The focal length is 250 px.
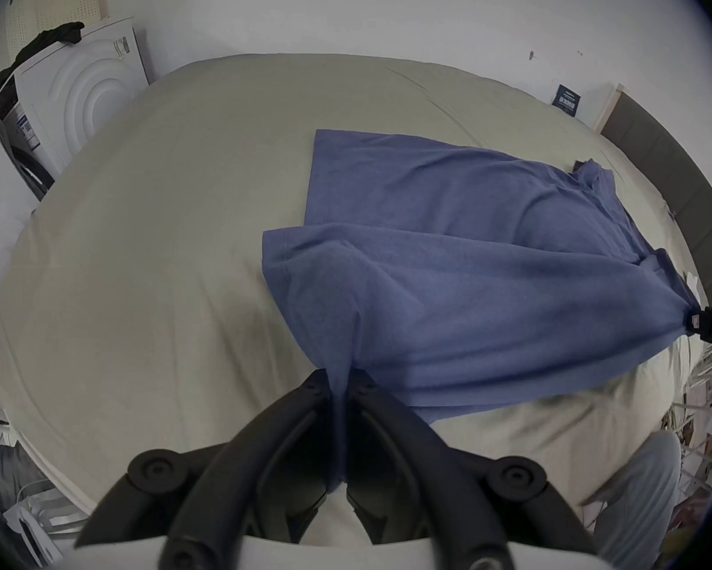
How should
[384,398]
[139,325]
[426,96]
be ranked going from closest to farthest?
1. [384,398]
2. [139,325]
3. [426,96]

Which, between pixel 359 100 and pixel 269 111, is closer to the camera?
pixel 269 111

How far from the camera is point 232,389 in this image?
0.474ft

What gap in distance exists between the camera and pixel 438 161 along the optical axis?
263 millimetres

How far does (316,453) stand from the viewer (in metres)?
0.077

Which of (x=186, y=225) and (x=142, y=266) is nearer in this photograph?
(x=142, y=266)

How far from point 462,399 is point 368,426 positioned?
0.103 m

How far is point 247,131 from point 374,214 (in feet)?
0.757

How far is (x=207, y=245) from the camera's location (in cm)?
19.2

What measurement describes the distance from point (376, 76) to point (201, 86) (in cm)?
41.8

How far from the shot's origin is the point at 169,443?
4.66 inches

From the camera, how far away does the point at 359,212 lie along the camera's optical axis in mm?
218

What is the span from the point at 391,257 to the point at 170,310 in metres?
0.184

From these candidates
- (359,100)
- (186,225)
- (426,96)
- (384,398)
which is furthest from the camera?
(426,96)

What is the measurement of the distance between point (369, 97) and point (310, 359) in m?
0.435

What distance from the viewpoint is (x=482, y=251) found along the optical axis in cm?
19.6

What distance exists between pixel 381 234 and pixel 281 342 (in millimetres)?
116

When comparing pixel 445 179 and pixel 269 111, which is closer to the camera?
pixel 445 179

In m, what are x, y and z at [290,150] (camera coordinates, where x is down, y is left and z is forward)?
(-0.160, 0.077, 0.261)

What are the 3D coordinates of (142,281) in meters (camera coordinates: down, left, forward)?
(0.000, 0.191, 0.169)

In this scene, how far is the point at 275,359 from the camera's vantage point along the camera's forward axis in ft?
0.518

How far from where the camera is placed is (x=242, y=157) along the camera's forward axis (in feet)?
0.823

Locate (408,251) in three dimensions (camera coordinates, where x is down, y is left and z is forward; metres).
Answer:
(-0.027, -0.042, 0.197)
